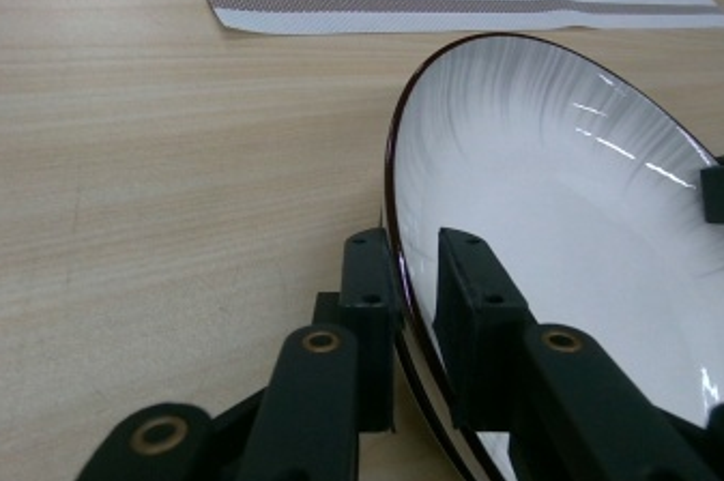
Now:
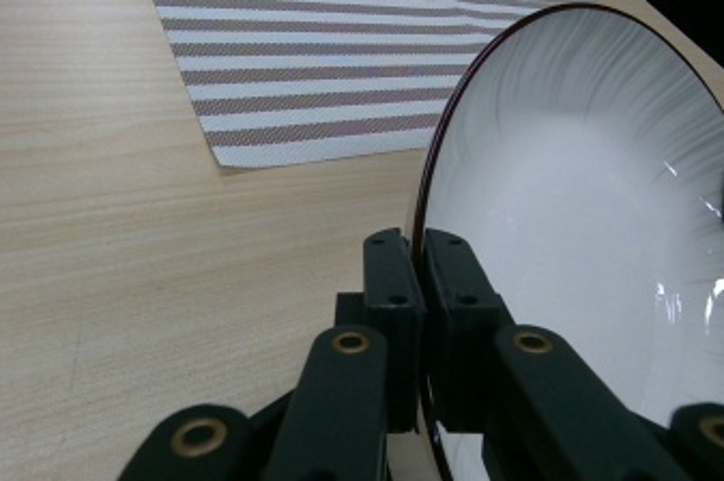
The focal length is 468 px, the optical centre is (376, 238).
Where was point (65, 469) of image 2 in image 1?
[73, 306]
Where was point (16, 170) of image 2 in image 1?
out of view
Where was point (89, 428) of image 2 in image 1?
[94, 271]
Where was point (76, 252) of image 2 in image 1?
[70, 101]
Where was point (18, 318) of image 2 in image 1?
[12, 161]
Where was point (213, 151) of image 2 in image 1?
[215, 12]
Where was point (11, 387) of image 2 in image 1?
[11, 227]
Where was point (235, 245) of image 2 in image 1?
[240, 108]
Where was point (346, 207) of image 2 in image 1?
[357, 81]
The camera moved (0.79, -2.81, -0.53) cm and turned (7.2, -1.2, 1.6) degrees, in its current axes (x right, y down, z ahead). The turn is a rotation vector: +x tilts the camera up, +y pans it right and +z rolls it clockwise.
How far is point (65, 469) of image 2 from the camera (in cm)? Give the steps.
Same point in image 1: (73, 306)
Lens distortion: small
With the camera's turn undone = (73, 306) rotated by (-7.2, 1.2, -1.6) degrees = (81, 375)
Parallax in y = 375 - 469 = -94 px
Pixels from centre = 375 - 238 = 137 px
Depth = (focal length * move down - pixels from centre * move ahead) / parallax = (468 * (-2.81) - 137 * (-0.53)) / (-94) = (-1315.08 - (-72.61)) / (-94) = -1242.47 / (-94) = 13.2 cm
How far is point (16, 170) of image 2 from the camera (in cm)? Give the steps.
Same point in image 1: out of view, so can't triangulate
Depth: about 17.7 cm
